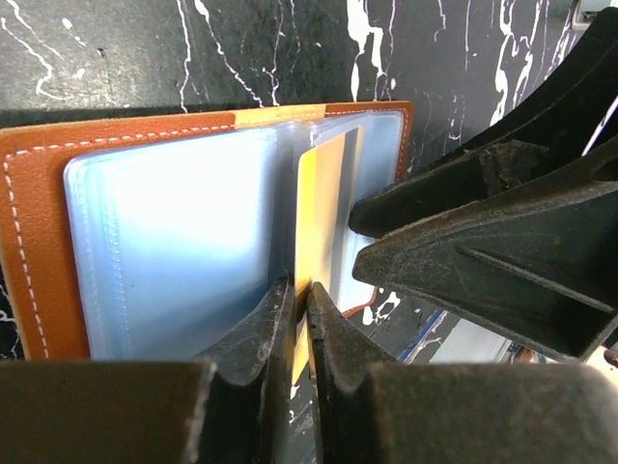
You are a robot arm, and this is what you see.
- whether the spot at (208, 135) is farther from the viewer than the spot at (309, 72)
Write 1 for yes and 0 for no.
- 0
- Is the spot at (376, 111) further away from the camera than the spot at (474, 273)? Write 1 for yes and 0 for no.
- 1
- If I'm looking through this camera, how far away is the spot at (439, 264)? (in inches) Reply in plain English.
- Estimated at 5.5 inches.
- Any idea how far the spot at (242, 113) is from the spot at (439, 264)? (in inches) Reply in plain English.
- That's roughly 3.1 inches.
